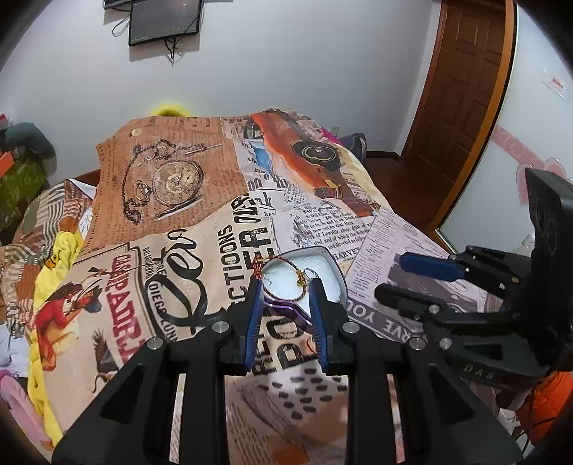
Q: In this image, is the point at (467, 276) over 240 mm away from the camera? Yes or no?
A: No
Q: The point at (229, 192): more than 1100 mm from the lens or not? Yes or no?
A: No
Q: From the camera's point of view, which is nearer: the point at (331, 380) or the point at (304, 59)? Tell me briefly.
A: The point at (331, 380).
Q: Which of these two is further from the camera: the point at (322, 165), the point at (398, 62)? Tell me briefly.
A: The point at (398, 62) is further.
Q: If I'm looking through this camera, how far away is the point at (390, 116)? Tell me briefly.
A: Somewhere near 1694 mm.
Q: Please give distance of the point at (322, 165) from the point at (304, 59). Tell me briefly.
A: About 1030 mm.
Q: What's the 3D distance the point at (229, 192) to the point at (331, 380)? Tell me briefly.
A: Straight line: 395 mm.
